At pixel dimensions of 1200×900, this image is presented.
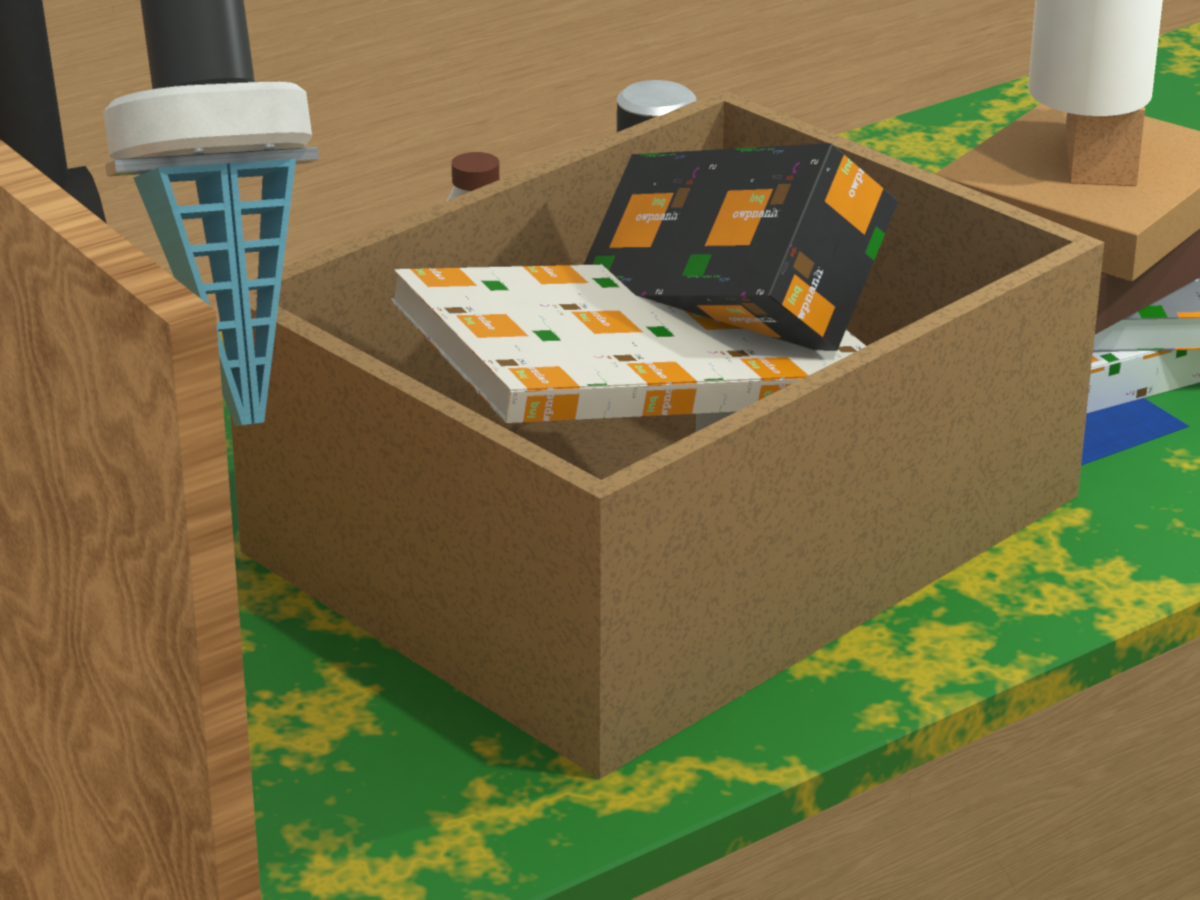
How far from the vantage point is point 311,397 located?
152.1 cm

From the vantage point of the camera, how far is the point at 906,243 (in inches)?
67.01

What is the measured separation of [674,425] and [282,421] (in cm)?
30.2

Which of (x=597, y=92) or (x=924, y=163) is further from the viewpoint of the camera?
(x=597, y=92)

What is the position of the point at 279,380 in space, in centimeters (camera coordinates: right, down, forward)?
(-17.5, -3.8, 153.8)

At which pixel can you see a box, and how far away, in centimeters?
(748, 237), 155.5 centimeters

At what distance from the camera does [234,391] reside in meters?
1.25

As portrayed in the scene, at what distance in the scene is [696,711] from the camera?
149.1cm

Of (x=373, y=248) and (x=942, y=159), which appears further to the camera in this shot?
(x=942, y=159)

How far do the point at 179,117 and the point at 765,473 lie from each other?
38.7 cm

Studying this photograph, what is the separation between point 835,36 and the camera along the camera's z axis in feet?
14.65

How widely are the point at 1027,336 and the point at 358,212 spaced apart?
2417 mm

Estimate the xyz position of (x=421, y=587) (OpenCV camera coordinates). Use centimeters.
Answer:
(-9.6, 7.4, 150.9)

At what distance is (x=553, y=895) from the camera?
137.6cm

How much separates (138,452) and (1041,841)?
1734 mm

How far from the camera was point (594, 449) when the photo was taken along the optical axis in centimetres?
173.1

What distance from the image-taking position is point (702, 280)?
5.133ft

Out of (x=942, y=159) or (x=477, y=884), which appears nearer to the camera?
(x=477, y=884)
